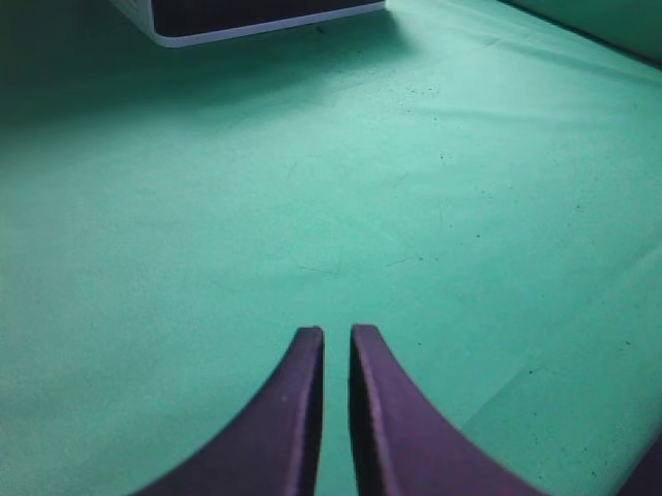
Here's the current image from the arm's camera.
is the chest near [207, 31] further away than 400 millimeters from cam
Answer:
yep
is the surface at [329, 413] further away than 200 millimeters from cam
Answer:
yep
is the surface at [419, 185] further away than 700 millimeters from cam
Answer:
nope
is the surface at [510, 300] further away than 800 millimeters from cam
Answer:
nope
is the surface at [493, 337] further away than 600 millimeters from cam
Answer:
nope
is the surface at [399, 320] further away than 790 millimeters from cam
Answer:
nope
